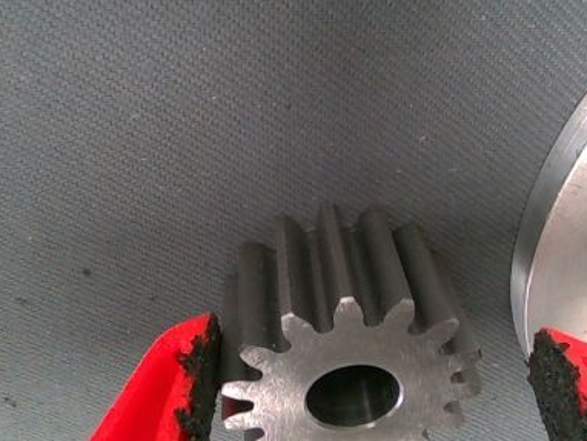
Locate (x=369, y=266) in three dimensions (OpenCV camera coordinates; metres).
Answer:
(0.012, 0.007, 0.095)

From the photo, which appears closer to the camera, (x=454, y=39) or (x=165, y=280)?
(x=454, y=39)

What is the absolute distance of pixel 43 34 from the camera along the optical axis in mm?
84

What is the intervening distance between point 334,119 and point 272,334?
0.113 ft

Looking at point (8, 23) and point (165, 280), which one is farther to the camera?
point (165, 280)

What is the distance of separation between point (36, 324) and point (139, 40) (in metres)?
0.060

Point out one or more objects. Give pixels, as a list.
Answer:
- gear (351,364)

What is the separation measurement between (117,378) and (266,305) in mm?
47

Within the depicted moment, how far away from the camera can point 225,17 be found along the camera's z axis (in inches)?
3.30

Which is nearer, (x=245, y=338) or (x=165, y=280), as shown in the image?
(x=245, y=338)

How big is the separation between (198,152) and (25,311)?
4.7cm

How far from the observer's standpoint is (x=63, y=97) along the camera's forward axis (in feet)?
0.292

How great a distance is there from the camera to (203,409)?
0.087 m

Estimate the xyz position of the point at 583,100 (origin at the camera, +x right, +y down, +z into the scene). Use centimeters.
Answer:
(4.7, -2.0, 9.4)

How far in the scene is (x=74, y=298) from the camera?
111 mm

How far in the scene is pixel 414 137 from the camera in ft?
0.316

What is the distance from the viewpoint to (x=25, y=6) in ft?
0.267

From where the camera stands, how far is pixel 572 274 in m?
0.106
